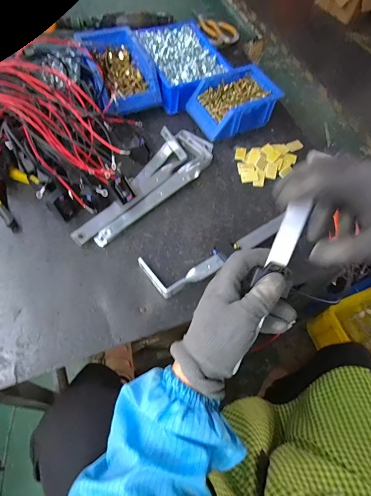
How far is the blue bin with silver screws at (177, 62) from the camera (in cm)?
64.4
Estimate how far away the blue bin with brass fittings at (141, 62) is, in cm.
59.9
